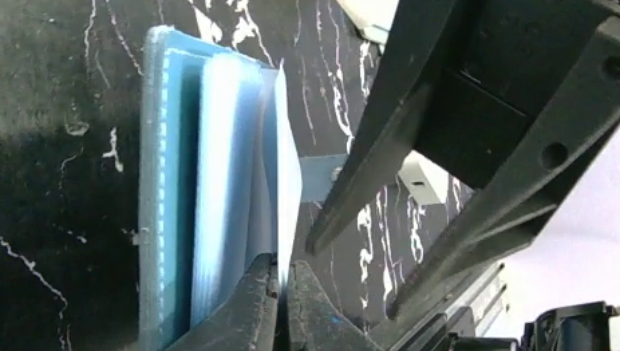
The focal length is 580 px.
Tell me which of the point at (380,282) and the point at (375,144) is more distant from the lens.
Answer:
the point at (380,282)
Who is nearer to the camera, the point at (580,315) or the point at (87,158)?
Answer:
the point at (87,158)
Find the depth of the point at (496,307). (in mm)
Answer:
724 millimetres
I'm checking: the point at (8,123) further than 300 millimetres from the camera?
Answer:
nope
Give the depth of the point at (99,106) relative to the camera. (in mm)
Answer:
209 millimetres
